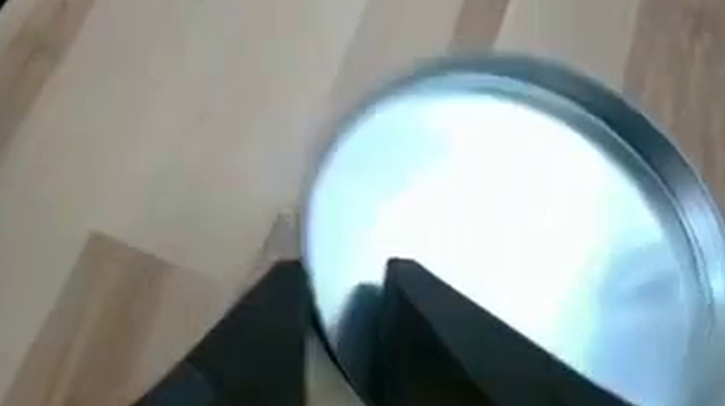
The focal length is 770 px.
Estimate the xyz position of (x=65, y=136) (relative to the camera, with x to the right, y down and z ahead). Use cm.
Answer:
(-7.5, -1.7, 18.7)

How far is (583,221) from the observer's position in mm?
118

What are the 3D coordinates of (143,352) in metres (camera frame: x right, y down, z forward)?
(-0.051, 0.035, 0.174)

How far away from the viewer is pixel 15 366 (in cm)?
16.6

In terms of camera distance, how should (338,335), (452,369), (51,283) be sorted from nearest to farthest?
(452,369), (338,335), (51,283)

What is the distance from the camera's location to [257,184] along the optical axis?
0.648ft

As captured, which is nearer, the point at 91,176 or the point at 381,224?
the point at 381,224

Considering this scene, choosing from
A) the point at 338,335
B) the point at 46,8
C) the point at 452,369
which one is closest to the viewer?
the point at 452,369

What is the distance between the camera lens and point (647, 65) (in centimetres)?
24.8

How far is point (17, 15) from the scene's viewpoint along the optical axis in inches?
7.68

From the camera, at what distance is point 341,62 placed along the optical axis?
0.714 ft

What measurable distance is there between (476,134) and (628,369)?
1.53 inches

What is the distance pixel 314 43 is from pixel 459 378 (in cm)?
15.7

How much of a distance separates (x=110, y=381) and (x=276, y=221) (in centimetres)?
5.6

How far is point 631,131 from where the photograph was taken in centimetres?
12.2

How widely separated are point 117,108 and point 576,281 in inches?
5.05

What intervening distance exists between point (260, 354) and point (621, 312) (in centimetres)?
6.2

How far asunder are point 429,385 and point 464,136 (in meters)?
0.044

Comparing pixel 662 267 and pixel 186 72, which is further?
pixel 186 72

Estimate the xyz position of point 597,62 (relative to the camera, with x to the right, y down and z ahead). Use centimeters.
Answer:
(7.1, -4.3, 24.2)

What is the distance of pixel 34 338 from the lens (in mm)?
169

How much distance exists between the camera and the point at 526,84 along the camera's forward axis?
12.0 cm
